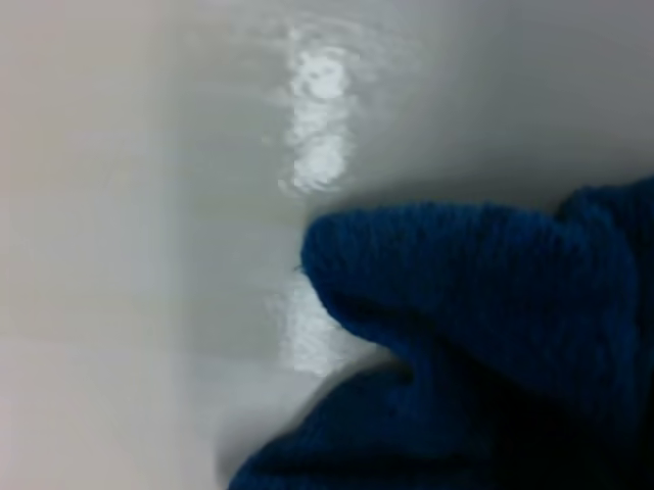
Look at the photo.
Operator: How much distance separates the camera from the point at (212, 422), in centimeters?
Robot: Approx. 14.0 cm.
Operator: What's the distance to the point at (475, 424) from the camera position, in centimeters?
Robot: Approx. 12.4 cm.
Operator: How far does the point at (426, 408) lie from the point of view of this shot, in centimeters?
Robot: Approx. 12.6 cm.
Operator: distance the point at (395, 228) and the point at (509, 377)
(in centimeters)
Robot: Approx. 3.6 cm.
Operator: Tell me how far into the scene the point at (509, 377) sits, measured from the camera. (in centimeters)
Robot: Approx. 11.8 cm.
